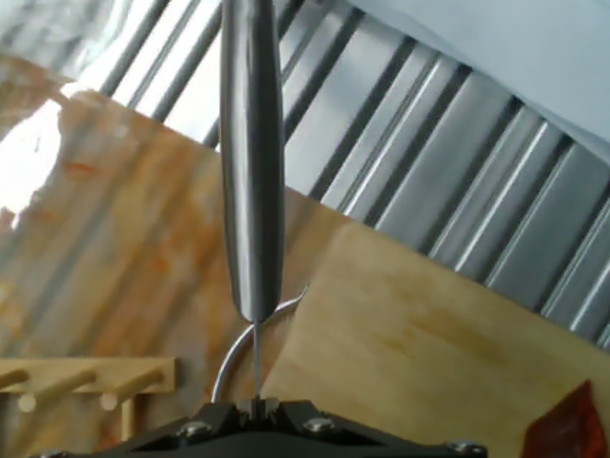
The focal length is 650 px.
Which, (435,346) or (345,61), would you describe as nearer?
(435,346)

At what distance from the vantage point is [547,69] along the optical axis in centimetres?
42.0

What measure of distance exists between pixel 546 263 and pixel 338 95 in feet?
0.562

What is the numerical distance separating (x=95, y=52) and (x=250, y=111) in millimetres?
320

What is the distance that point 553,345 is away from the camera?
0.401 metres

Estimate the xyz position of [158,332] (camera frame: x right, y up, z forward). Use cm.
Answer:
(-9.6, -6.8, 42.0)

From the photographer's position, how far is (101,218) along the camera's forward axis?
0.426m

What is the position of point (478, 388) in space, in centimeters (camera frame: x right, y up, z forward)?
(10.5, -9.6, 39.9)

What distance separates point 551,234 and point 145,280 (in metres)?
0.264

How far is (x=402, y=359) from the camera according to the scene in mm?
400

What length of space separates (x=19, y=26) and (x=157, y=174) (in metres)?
0.141

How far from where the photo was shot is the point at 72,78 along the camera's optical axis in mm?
434

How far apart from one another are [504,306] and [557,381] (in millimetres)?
54

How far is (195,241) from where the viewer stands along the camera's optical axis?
1.393 feet

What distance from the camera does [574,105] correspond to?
16.49 inches

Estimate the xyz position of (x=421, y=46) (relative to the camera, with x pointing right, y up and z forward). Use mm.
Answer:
(76, 120, 432)

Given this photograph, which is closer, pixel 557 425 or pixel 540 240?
pixel 557 425

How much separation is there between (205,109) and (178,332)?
149mm

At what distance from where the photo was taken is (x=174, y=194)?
427 mm

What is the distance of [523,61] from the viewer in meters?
0.421
